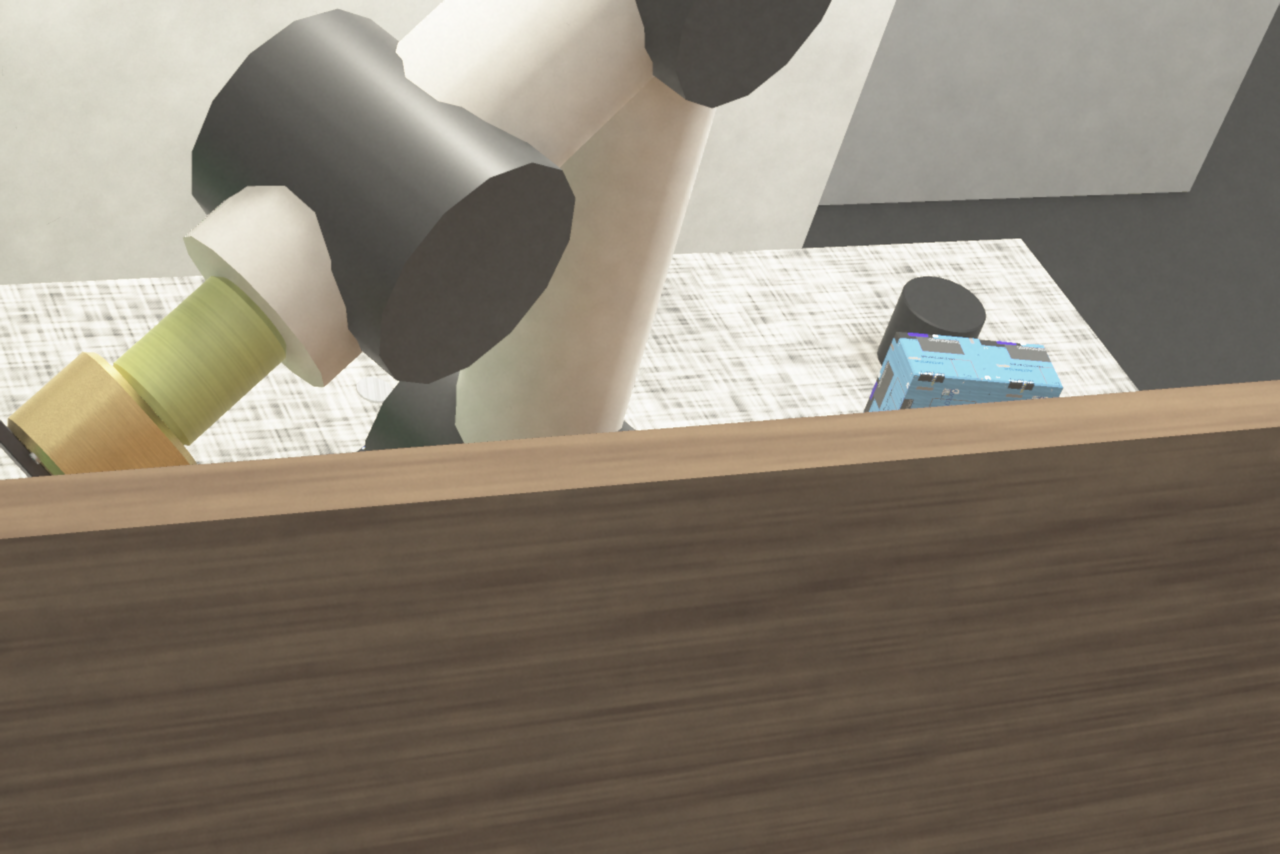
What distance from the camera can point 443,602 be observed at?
741 millimetres

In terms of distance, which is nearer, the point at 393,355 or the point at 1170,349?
the point at 393,355

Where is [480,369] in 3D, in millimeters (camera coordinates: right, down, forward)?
(-73, -26, 1300)

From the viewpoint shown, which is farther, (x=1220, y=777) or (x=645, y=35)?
(x=645, y=35)

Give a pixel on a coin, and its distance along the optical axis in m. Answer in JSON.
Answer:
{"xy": [373, 389], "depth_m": 1.670}

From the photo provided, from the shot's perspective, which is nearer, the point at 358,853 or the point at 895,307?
the point at 358,853

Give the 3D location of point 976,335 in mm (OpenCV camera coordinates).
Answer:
(214, -58, 1805)

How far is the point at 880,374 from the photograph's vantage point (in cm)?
157.7

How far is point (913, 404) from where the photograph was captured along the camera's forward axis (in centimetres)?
154.9

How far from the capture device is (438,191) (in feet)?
3.492

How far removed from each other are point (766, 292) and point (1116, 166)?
1.931 meters

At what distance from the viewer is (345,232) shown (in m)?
1.075

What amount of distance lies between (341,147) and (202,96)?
879mm

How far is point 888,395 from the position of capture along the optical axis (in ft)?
5.132

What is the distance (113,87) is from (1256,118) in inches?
96.37

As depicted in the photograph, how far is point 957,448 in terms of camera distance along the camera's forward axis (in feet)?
2.590

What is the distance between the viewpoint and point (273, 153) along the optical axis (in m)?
1.091

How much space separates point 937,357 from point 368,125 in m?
0.544
